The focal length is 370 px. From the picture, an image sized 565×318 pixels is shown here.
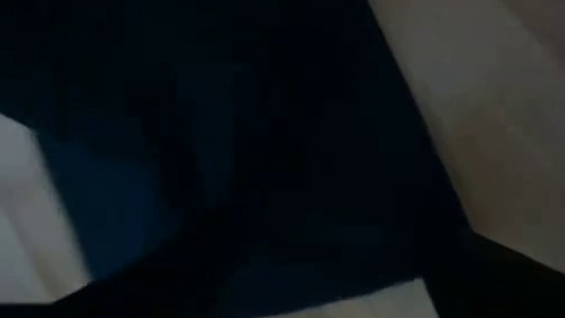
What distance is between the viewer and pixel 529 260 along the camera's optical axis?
0.233ft

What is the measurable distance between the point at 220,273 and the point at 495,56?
9.7 cm

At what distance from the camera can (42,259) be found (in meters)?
0.205

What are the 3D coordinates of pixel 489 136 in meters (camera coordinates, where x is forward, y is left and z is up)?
(0.106, -0.060, 0.006)

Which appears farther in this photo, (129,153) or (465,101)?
(129,153)

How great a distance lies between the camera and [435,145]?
0.112 m

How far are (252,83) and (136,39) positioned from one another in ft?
0.196

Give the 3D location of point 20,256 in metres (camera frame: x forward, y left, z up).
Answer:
(0.213, 0.151, -0.056)

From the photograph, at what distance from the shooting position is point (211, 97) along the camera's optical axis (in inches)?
5.61

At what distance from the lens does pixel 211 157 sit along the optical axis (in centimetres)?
14.5

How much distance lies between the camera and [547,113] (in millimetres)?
99

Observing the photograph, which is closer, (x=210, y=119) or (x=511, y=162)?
(x=511, y=162)

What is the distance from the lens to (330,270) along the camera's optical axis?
128mm

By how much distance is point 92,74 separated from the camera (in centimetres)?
17.0

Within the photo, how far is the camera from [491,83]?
4.10 inches

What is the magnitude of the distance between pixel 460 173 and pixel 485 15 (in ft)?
0.151

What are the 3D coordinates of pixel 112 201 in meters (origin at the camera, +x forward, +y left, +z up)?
(0.173, 0.079, -0.020)

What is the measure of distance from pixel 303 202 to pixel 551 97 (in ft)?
0.263

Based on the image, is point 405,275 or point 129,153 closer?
point 405,275

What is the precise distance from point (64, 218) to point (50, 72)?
0.074m

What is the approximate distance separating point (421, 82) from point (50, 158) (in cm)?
18.2
